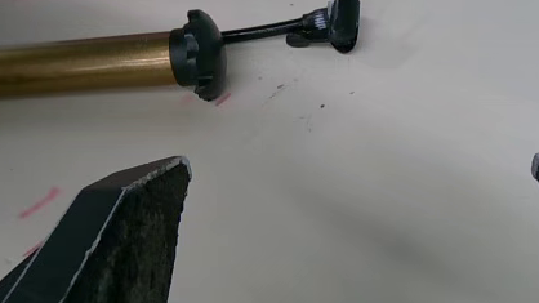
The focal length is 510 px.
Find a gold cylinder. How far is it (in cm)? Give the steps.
Pixel: (90, 65)
Endpoints: (49, 42), (53, 92)
Apparent span = sqrt((53 - 49)^2 + (92 - 42)^2) = 50 px
Physical span ≈ 2.7 cm
Distance = focal length * physical span / apparent span = 510 * 2.7 / 50 = 27.5 cm
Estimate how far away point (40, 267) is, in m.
0.06
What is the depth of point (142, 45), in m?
0.26
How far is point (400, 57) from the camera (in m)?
0.29
